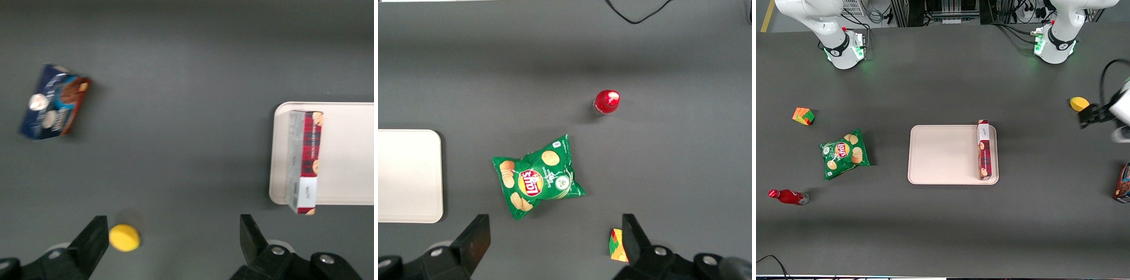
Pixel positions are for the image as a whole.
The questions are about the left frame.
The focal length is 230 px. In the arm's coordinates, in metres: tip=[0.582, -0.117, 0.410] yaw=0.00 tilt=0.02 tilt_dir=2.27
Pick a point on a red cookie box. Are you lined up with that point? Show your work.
Red cookie box: at (306, 160)
Spot straight below the gripper: (185, 140)
Gap right in the picture ≈ 0.258 m
Gap up in the picture ≈ -0.034 m
Picture right, in the arm's axes = (cos(yaw), sin(yaw)) = (cos(0.00), sin(0.00)) = (1.000, 0.000)
Picture up, in the arm's axes = (-sin(yaw), cos(yaw)) = (0.000, 1.000)
Move = gap right × picture right + gap up × picture up = 0.258 × (1.000, 0.000) + (-0.034) × (0.000, 1.000) = (0.258, -0.034) m
New position = tip + move = (0.582, -0.117) + (0.258, -0.034) = (0.840, -0.151) m
Length of the move = √(0.258² + (-0.034)²) = 0.260 m
Lined up (within 0.02 m)? 0.260 ≥ 0.02, so no
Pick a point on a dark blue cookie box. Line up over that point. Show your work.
Dark blue cookie box: at (54, 101)
Spot straight below the gripper: (185, 140)
Gap right in the picture ≈ -0.278 m
Gap up in the picture ≈ 0.097 m
Picture right, in the arm's axes = (cos(yaw), sin(yaw)) = (cos(0.00), sin(0.00)) = (1.000, 0.000)
Picture up, in the arm's axes = (-sin(yaw), cos(yaw)) = (0.000, 1.000)
Move = gap right × picture right + gap up × picture up = -0.278 × (1.000, 0.000) + 0.097 × (0.000, 1.000) = (-0.278, 0.097) m
New position = tip + move = (0.582, -0.117) + (-0.278, 0.097) = (0.304, -0.020) m
Length of the move = √((-0.278)² + 0.097²) = 0.294 m
Already lined up (within 0.02 m)? 0.294 ≥ 0.02, so no
